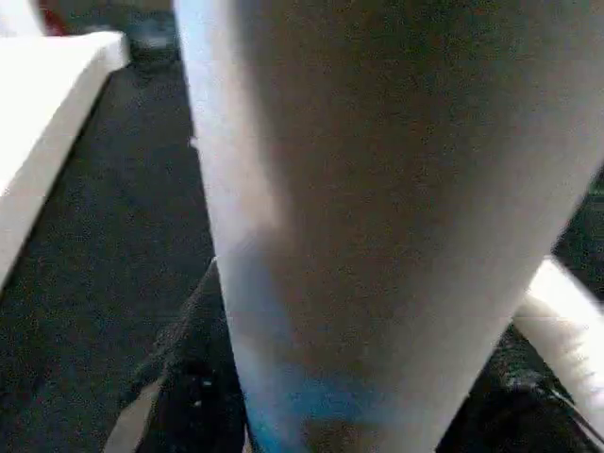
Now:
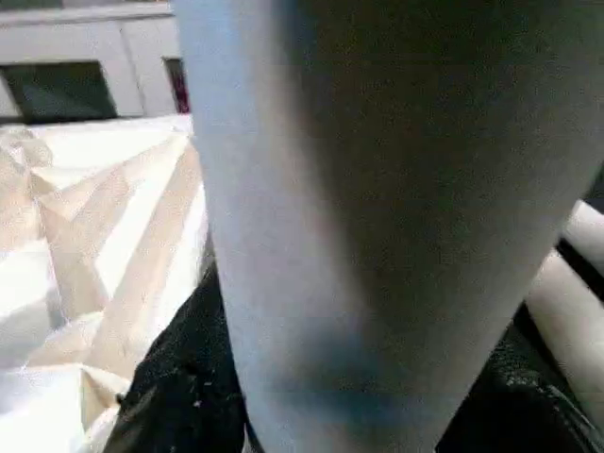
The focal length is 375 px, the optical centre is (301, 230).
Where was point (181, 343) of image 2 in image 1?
on the gripper
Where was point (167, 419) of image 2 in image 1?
on the gripper
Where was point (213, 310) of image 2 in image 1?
on the gripper
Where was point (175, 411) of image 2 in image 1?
on the gripper
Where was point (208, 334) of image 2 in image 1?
on the gripper
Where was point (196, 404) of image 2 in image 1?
on the gripper
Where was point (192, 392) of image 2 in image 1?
on the gripper
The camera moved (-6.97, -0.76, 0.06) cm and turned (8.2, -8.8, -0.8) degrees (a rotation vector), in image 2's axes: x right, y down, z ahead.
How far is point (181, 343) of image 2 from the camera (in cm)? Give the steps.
In image 1: it moves with the camera, so can't triangulate
Depth by eye ~ 7.6 cm
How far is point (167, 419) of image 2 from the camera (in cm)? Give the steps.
In image 1: it moves with the camera, so can't triangulate
Depth by eye ~ 6.3 cm
